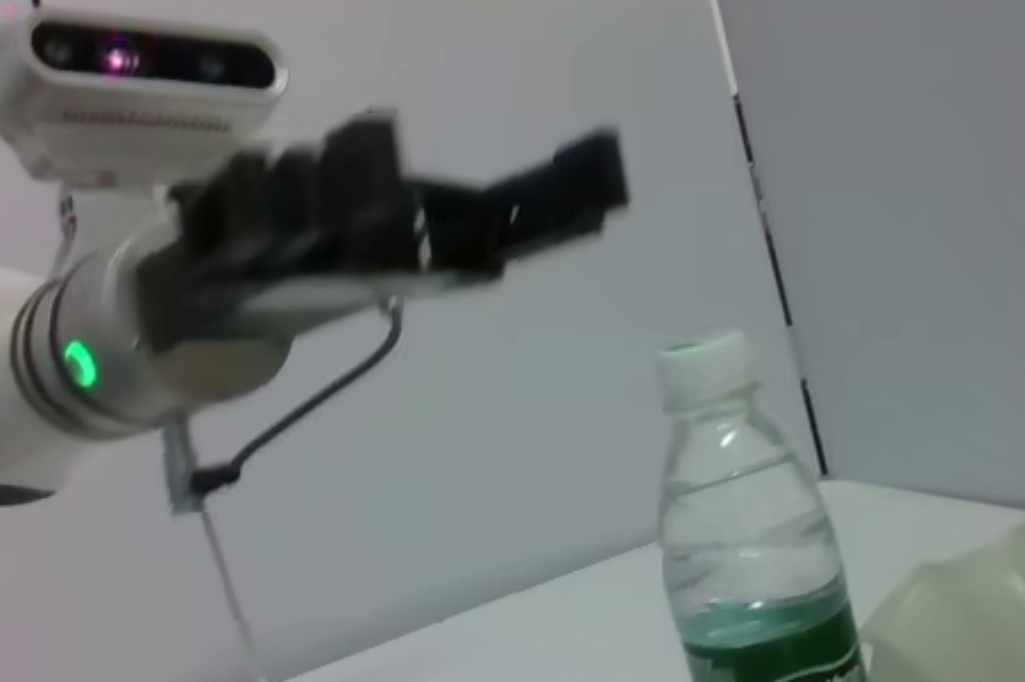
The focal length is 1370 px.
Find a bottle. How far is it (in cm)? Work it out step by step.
Location: (749, 551)
Opposite edges: (677, 622), (844, 581)
Span in the image = sqrt((844 - 677)**2 + (622 - 581)**2) = 172 px
Real span ~ 5.7 cm
Depth = focal length * real span / span in the image = 1370 * 5.7 / 172 = 45.4 cm
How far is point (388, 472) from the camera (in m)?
0.871
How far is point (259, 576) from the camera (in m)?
0.849
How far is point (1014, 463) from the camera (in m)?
0.789
